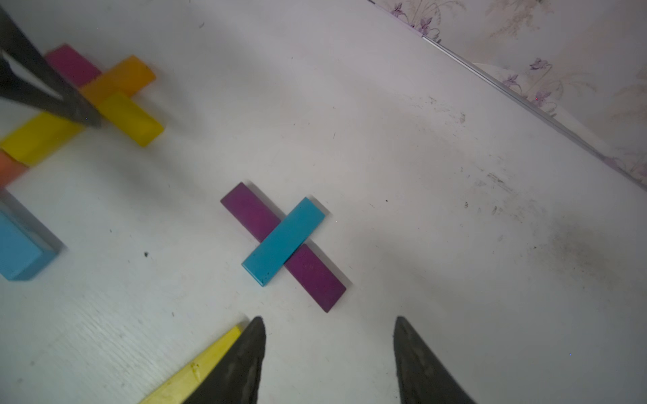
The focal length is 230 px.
What's the depth of pixel [204, 364] in this frame? Measure in cm.

19.2

I'm trying to figure out how much farther back pixel [314, 52] is than pixel [234, 347]. Any idea? Measure in cm.

26.9

depth of the teal block at [283, 241]
Measure in cm.

22.9

Estimate how far from the lens the purple block at [250, 209] is. Measure in cm.

23.6

I'm wondering how far the purple block at [250, 209] is from the teal block at [283, 241]. Measure in cm.

4.8

camera to pixel [102, 337] distance pls
Measure in cm.

19.5

